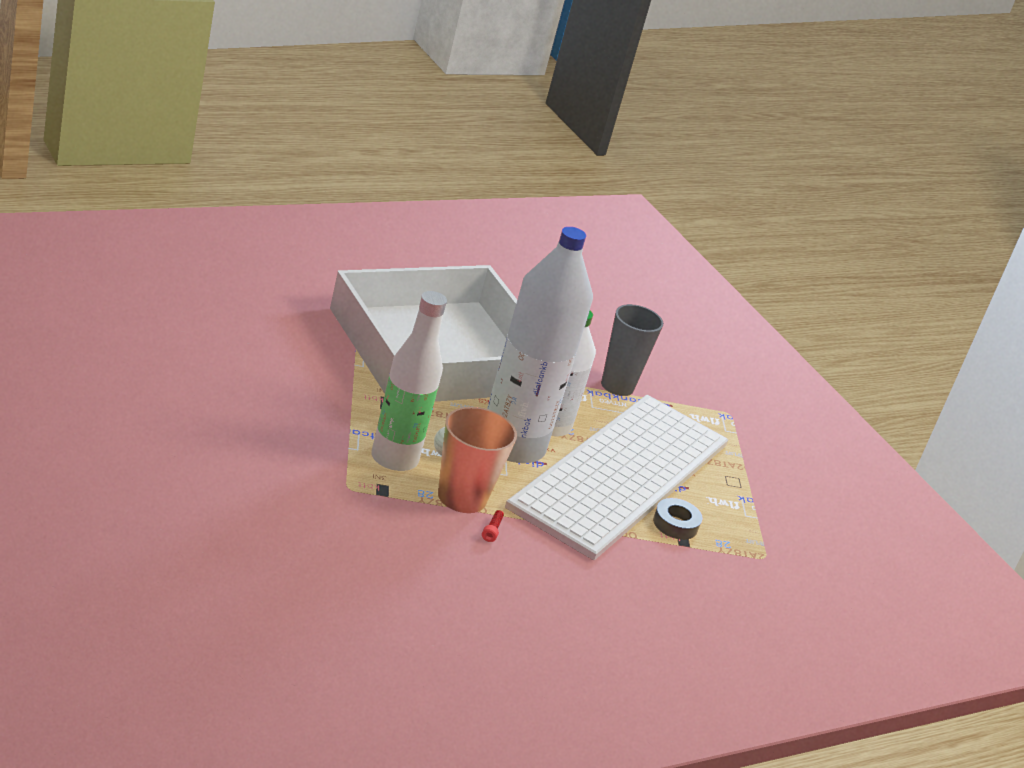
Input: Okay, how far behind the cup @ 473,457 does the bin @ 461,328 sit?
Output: 0.40 metres, approximately.
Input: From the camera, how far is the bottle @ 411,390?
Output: Its depth is about 2.08 metres.
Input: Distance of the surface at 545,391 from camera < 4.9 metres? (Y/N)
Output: Y
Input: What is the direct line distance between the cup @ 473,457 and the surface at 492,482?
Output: Around 0.06 metres, point to point.
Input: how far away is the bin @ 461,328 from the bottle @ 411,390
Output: roughly 0.38 metres
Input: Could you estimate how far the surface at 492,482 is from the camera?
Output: About 2.09 metres.
